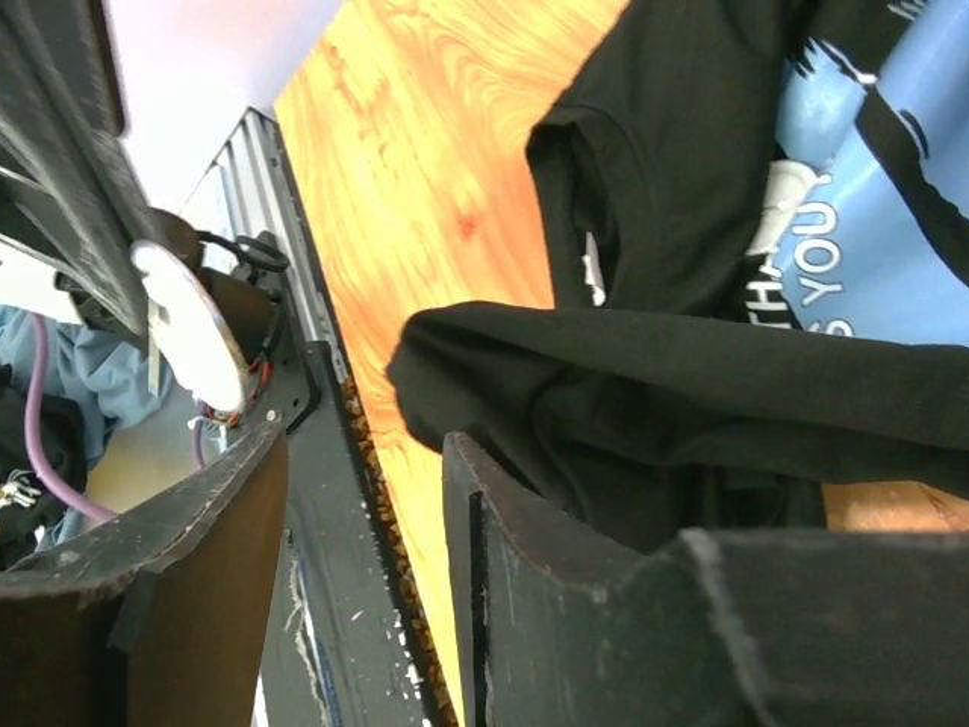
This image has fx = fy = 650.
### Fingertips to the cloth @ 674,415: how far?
Approximately 12.1 cm

